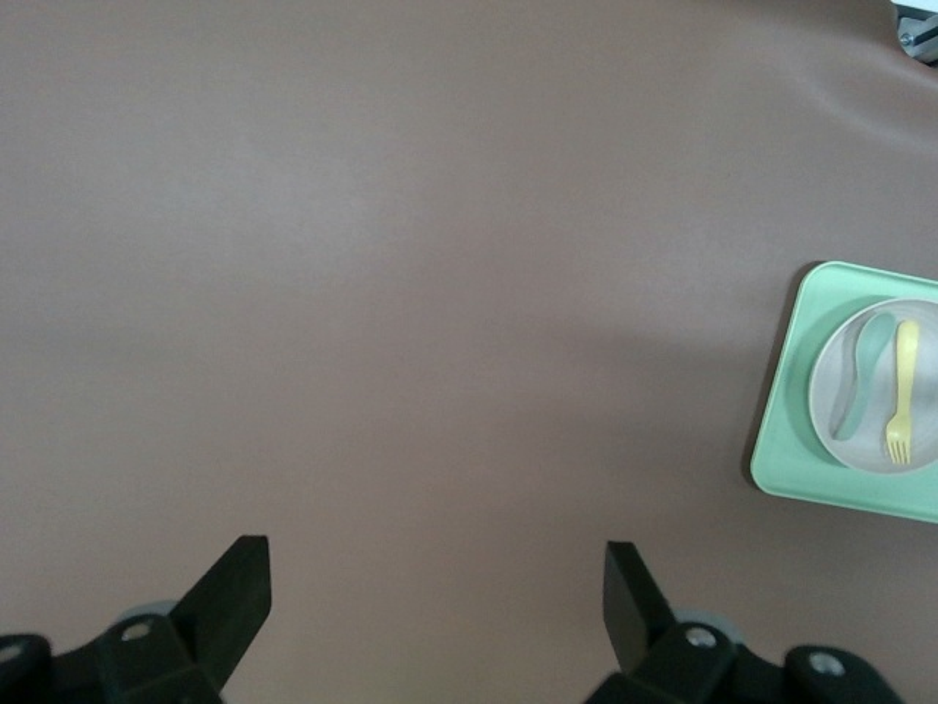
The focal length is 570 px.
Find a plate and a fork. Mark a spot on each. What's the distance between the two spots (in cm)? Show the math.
Plate: at (831, 385), depth ≈ 62.1 cm
Fork: at (906, 336), depth ≈ 60.4 cm
Offset across the image ≈ 8.8 cm
Depth offset = 62.1 − 60.4 = 1.7 cm
Distance = √(offset across the image² + depth offset²) = √(8.8² + 1.7²) = 9.0 cm
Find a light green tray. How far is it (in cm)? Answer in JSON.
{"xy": [793, 465], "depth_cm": 64.1}
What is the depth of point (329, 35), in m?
0.555
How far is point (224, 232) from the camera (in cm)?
57.9
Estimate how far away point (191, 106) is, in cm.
55.9
